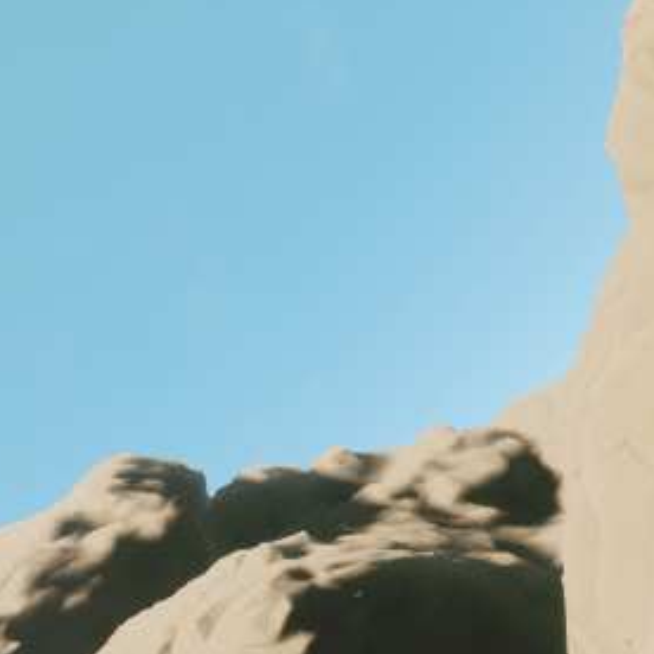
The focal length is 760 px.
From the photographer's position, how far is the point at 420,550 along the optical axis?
6375 cm

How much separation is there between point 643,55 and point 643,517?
16.6m

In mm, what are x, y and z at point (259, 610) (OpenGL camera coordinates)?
(-4743, -20115, -50704)

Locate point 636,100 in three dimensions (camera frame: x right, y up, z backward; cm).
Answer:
(1011, 699, -2659)

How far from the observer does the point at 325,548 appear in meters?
59.8

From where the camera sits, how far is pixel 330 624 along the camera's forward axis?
49.8 meters

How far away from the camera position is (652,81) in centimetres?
2639

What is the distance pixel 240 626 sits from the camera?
163ft

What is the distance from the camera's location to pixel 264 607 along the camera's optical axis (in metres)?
50.8

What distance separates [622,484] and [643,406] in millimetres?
2692

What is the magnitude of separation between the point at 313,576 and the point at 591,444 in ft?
130

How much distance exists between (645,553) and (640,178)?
13861 mm

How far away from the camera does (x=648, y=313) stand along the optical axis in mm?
16585

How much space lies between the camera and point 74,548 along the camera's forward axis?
7160cm

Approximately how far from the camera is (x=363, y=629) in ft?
170

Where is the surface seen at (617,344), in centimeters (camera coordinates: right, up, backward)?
(660, -54, -1734)
